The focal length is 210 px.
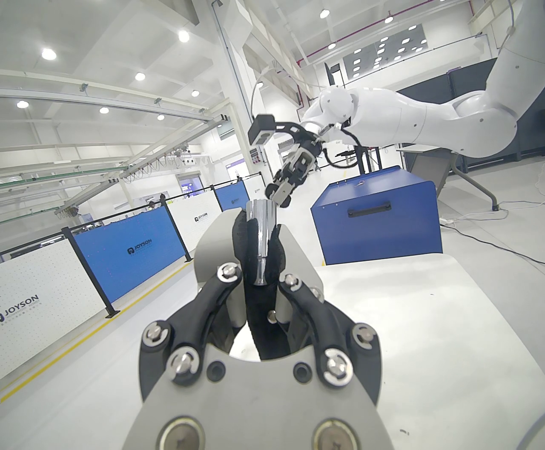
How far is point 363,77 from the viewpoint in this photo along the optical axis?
20.400ft

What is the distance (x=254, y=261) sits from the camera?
0.378 feet

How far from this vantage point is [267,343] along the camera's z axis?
0.361 ft

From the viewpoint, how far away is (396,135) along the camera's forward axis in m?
0.409

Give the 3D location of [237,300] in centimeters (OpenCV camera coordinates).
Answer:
(-1.0, 3.2, 8.9)

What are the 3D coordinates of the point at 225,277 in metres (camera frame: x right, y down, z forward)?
(-0.015, 0.021, 0.087)

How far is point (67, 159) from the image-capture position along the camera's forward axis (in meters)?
4.747

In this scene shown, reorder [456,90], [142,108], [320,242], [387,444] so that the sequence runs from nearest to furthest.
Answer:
[387,444] < [320,242] < [456,90] < [142,108]

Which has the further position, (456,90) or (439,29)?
(439,29)

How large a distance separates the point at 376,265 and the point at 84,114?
6207 millimetres

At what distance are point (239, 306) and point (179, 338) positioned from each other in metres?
0.030

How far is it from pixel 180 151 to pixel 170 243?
166.04 inches

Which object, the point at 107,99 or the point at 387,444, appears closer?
the point at 387,444

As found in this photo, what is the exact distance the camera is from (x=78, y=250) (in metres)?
2.282

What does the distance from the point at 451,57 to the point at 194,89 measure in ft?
23.179

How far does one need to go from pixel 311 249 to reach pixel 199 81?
568.2 centimetres

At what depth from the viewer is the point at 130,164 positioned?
5993 mm

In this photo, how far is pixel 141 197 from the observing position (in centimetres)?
599.3

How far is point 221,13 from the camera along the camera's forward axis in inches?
168.20

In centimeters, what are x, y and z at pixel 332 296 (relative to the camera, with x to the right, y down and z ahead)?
(21.2, 19.8, 59.4)

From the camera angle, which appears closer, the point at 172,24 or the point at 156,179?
the point at 172,24

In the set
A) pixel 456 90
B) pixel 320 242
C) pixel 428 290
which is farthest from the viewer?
pixel 456 90

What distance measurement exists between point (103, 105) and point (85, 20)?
53.22 inches
